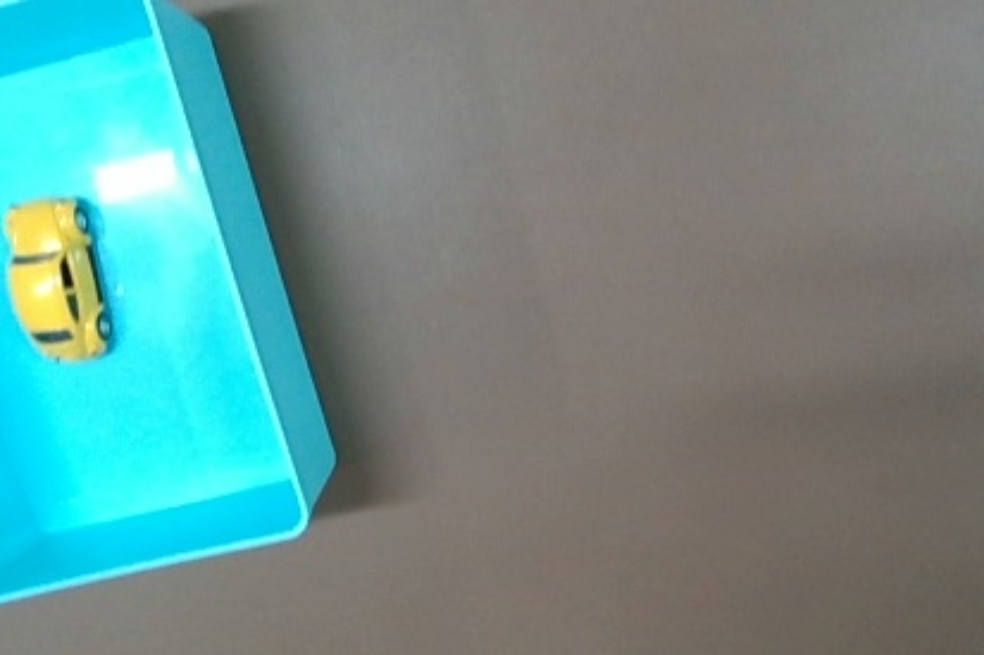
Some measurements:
Along its longest axis, the car measures 10.3 centimeters.
Between the car @ x=53, y=277 and the bin @ x=260, y=282, the distance is 13.6 centimeters.
